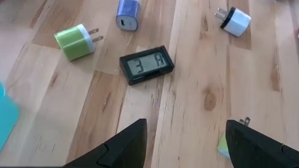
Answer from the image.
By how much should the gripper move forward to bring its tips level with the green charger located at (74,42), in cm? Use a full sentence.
In the gripper's forward direction, the gap from the tips to the green charger located at (74,42) measures 13.2 cm.
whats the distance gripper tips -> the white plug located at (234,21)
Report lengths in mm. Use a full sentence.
The distance separating the white plug located at (234,21) from the fingertips is 241 mm.
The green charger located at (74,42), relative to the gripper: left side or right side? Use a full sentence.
Aligning the TCP with the green charger located at (74,42) requires a shift to the left.
